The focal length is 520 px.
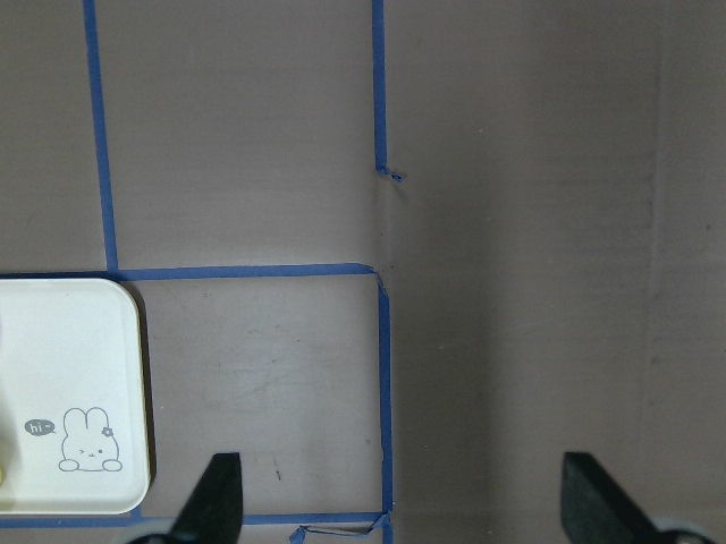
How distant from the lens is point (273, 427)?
1.598ft

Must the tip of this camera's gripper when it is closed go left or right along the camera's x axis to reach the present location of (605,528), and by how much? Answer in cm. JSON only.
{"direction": "right", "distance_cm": 4.3}

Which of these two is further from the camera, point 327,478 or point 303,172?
point 327,478

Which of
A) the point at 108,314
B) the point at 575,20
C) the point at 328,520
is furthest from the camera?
the point at 328,520

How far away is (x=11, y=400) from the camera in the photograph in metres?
0.480

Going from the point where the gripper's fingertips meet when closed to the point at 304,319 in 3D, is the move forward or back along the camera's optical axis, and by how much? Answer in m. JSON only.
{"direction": "forward", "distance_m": 0.312}

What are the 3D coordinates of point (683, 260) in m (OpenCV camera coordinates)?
(0.282, -0.010, 0.468)

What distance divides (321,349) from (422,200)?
0.162 m

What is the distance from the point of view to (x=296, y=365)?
479 mm

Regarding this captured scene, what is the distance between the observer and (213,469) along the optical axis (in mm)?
134

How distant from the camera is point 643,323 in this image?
0.476 m

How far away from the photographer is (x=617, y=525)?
11.4 centimetres

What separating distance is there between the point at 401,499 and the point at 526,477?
0.397 feet

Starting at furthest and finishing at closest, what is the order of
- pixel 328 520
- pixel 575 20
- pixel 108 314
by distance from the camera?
pixel 328 520 → pixel 108 314 → pixel 575 20

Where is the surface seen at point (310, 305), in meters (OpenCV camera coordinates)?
(-0.052, 0.031, 0.471)

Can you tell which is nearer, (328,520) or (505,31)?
(505,31)

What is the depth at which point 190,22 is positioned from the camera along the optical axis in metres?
0.437

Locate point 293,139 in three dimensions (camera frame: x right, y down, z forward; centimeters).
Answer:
(-6.4, -11.3, 45.0)

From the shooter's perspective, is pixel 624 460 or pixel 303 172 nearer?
pixel 303 172

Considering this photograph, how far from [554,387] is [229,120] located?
1.230 feet

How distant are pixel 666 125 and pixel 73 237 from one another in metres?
0.525

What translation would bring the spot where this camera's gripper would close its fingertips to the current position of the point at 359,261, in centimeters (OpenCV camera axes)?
(-1.9, -6.7, 30.5)

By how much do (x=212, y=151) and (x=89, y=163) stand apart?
10.8 cm

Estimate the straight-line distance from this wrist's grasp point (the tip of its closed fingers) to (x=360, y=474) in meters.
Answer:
0.360

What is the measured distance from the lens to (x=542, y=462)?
494mm

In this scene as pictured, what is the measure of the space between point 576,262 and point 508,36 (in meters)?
0.203

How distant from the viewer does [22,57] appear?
440 mm
